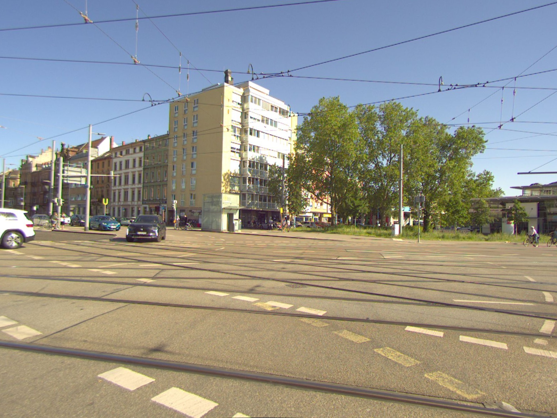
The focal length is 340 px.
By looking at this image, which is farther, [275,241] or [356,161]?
[356,161]

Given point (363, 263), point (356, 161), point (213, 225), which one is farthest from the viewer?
point (356, 161)

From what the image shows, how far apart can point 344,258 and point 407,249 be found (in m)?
7.02

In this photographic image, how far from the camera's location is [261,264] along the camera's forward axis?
1046cm

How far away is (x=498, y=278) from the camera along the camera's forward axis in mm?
9381

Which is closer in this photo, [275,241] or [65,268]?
[65,268]

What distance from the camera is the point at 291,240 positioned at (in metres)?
21.8

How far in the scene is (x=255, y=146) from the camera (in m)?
60.1

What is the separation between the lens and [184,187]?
61.3m

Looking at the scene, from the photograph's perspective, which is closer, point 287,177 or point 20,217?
point 20,217

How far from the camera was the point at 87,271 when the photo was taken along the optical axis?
8203 mm

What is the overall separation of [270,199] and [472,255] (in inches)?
1912

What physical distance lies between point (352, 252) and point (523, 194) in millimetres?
69287

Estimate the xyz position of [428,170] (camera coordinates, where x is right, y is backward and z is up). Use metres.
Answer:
(22.65, -53.02, 5.62)

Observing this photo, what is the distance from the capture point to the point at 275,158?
6445cm

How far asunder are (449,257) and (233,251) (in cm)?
897

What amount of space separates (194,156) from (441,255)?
50787 mm

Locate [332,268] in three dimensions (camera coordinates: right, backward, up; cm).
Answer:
(160, -1029, -169)

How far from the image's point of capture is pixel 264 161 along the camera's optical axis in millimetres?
62314

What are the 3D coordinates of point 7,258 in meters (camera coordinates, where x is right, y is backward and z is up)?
(-8.03, -9.81, -1.40)

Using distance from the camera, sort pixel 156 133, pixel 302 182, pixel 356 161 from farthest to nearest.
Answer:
1. pixel 156 133
2. pixel 302 182
3. pixel 356 161

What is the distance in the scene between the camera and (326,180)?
51.2 meters

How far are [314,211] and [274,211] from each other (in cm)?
1299
